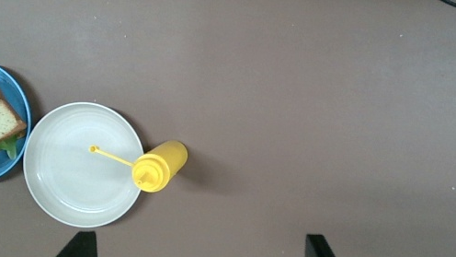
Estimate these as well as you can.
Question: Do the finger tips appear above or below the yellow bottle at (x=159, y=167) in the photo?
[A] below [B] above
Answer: [A] below

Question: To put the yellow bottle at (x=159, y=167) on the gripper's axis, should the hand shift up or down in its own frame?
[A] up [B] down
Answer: [B] down

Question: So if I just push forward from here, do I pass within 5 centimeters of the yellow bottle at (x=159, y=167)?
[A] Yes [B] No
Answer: [B] No

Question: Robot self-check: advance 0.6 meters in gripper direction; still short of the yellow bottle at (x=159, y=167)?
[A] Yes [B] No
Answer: [B] No

